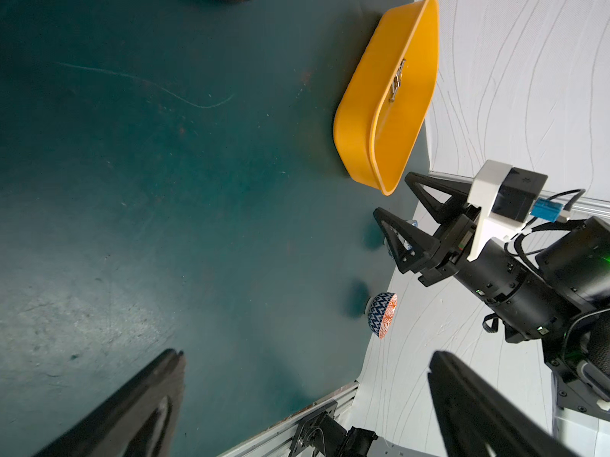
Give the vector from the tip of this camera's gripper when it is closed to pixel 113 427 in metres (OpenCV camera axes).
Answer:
(-0.047, -0.003, -0.033)

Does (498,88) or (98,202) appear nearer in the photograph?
(98,202)

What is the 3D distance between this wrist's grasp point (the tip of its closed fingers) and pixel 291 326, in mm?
295

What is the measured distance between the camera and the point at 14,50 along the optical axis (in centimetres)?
11.4

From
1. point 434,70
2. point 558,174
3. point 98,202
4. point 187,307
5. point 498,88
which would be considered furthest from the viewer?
point 558,174

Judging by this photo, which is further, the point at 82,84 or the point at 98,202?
the point at 98,202

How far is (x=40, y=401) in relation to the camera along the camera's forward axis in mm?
159

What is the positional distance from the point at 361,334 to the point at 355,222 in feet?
1.20

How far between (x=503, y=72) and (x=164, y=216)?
646 mm

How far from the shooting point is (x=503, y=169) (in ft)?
0.68

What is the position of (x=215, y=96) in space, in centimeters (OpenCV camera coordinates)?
(-6.7, -9.4, 19.3)

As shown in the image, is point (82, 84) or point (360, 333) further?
point (360, 333)

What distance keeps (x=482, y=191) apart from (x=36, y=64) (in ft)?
0.96

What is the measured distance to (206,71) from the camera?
0.596 feet

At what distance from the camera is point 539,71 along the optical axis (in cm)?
46.3

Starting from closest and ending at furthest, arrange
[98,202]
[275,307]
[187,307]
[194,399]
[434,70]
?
[98,202], [187,307], [194,399], [275,307], [434,70]

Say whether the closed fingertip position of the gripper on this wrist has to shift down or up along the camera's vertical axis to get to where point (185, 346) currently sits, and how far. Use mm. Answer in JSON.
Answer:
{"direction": "down", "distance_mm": 52}

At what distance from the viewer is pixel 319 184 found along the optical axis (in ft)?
1.11

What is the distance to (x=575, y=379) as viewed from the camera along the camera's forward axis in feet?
0.75

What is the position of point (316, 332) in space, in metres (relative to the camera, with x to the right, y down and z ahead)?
(0.020, 0.170, 0.453)

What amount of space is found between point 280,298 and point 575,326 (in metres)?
0.29

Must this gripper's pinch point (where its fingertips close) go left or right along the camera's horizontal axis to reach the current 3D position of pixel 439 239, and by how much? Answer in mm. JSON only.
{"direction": "right", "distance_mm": 138}

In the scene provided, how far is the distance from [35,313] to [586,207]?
104.5 centimetres

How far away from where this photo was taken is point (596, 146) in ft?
1.75

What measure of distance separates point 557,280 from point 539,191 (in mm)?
88

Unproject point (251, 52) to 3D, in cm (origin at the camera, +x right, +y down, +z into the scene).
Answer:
(-4.3, -13.4, 20.5)

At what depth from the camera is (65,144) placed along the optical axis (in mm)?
135
